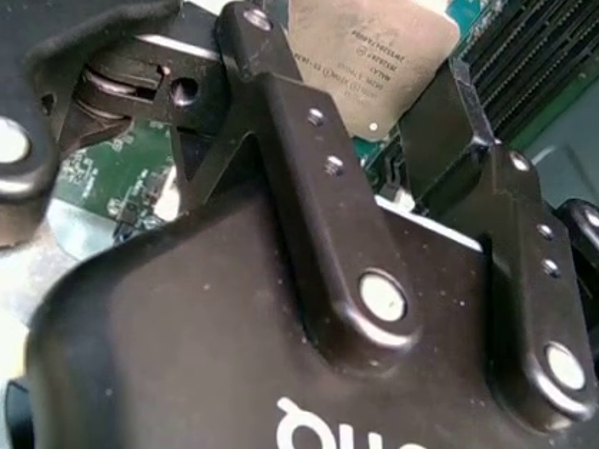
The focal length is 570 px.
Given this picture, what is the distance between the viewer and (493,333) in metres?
0.075

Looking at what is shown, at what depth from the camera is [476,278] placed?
0.278 ft

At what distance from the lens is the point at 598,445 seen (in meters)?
0.071

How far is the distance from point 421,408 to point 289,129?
0.039 meters

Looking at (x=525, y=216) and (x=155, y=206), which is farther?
(x=155, y=206)

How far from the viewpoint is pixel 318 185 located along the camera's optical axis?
0.233 ft

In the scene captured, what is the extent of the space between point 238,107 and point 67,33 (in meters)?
0.027

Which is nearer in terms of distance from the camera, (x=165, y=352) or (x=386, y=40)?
(x=165, y=352)

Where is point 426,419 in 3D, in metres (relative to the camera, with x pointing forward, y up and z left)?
(0.061, -0.021, -0.014)

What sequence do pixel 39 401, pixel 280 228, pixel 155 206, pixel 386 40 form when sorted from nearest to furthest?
pixel 39 401, pixel 280 228, pixel 386 40, pixel 155 206

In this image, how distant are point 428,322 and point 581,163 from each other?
152 mm

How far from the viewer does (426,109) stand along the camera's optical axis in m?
0.139

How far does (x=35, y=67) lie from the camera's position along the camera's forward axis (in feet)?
0.229

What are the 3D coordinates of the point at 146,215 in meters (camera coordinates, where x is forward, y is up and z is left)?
(0.248, 0.004, 0.067)

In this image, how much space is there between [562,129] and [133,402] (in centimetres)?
20.2

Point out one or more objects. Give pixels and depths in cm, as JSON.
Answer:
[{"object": "cpu", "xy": [375, 22], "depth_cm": 12.9}]

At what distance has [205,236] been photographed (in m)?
0.065

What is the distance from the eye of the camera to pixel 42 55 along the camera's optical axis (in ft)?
0.234
